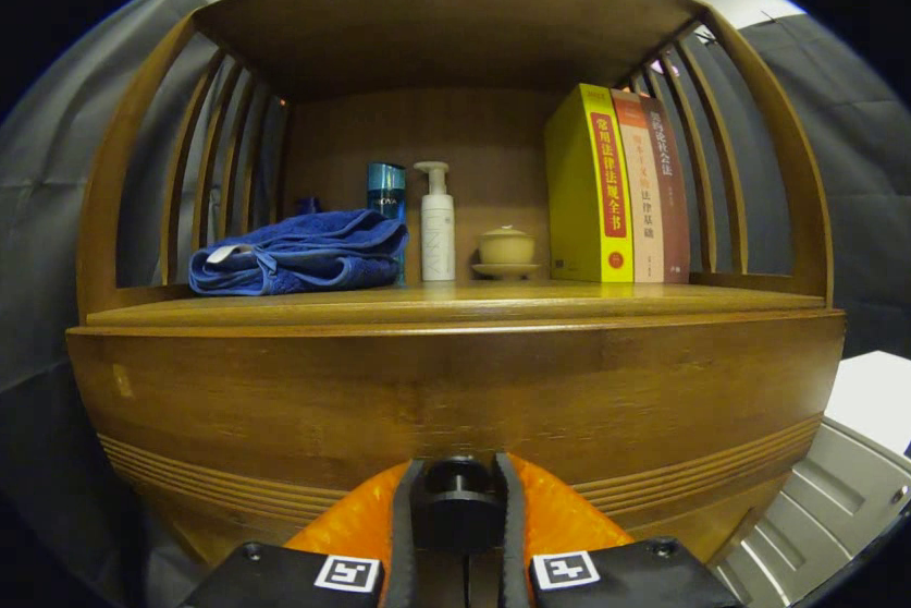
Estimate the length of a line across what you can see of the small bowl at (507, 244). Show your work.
Actual size: about 7.1 cm
Edges: (479, 245), (533, 245)
Size in pixels = 533 - 479 = 54 px
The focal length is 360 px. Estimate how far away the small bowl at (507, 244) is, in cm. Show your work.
Distance from the camera = focal length * actual size / size in pixels = 360 * 7.1 / 54 = 47.3 cm
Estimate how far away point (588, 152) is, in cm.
34.0
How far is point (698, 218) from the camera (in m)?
0.34
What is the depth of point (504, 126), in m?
0.48
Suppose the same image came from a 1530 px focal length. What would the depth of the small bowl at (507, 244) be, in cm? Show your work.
Distance from the camera = focal length * actual size / size in pixels = 1530 * 7.1 / 54 = 201.2 cm
